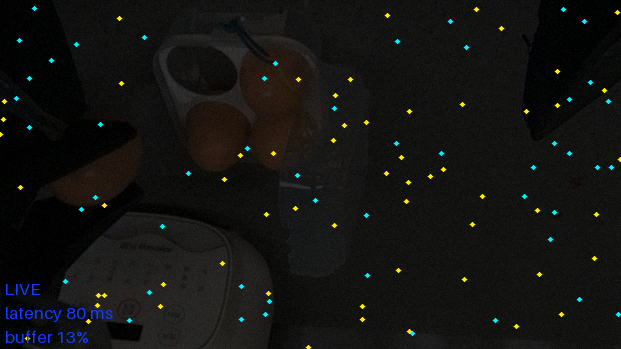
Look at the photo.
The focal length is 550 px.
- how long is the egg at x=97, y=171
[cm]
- ~4.4 centimeters.
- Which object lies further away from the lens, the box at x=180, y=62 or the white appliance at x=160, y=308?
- The white appliance.
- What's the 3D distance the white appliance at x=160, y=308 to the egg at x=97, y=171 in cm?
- ~20.5 centimeters.
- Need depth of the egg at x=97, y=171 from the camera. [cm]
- ~25.8 centimeters.
